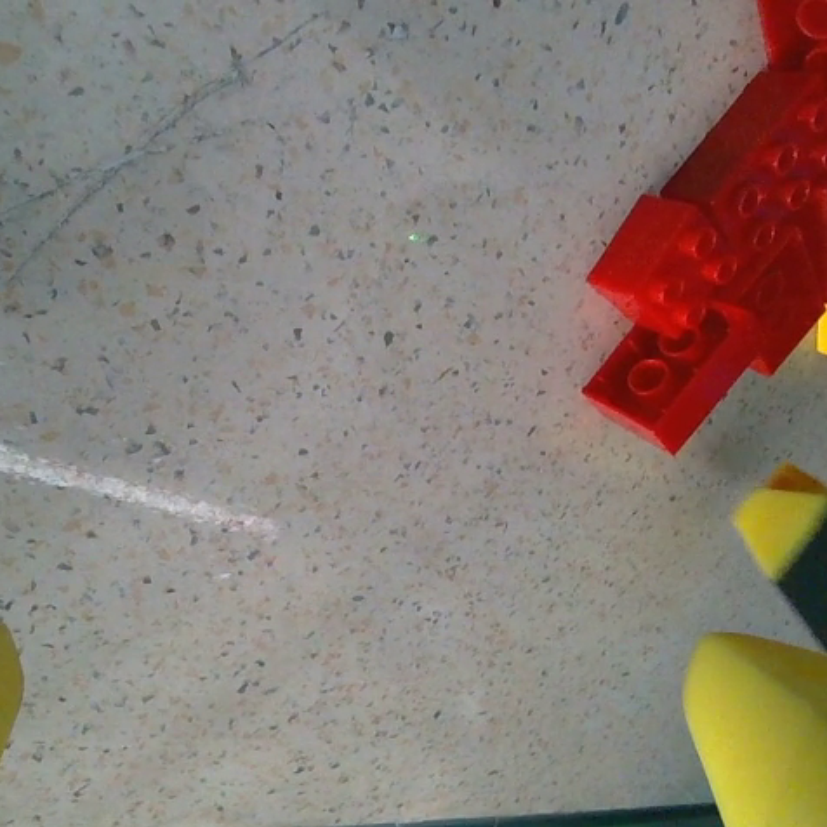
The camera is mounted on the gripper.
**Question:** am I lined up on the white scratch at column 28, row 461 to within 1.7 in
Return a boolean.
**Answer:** false

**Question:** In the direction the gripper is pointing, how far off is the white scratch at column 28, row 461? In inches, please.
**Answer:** 2.6

